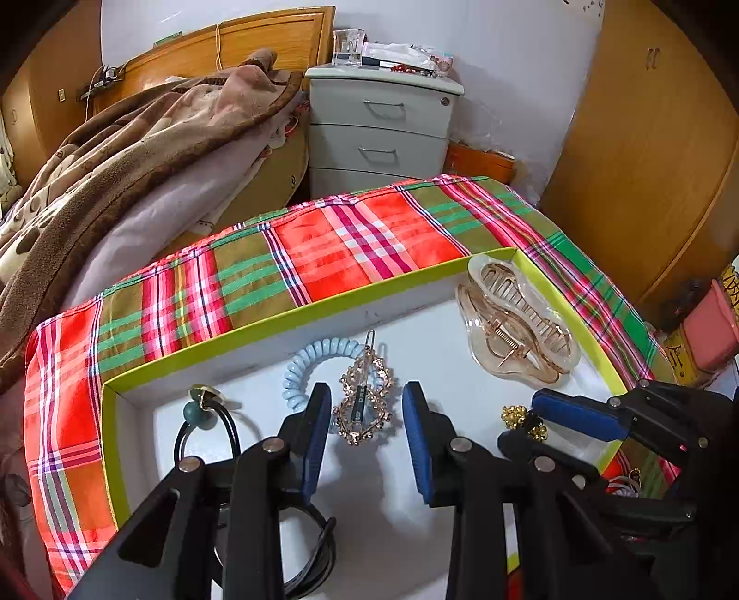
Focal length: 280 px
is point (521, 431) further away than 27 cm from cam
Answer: no
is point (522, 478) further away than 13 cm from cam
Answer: no
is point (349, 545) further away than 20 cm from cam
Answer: no
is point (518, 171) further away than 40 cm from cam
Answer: yes
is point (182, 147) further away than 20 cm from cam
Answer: yes
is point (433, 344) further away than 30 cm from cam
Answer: no
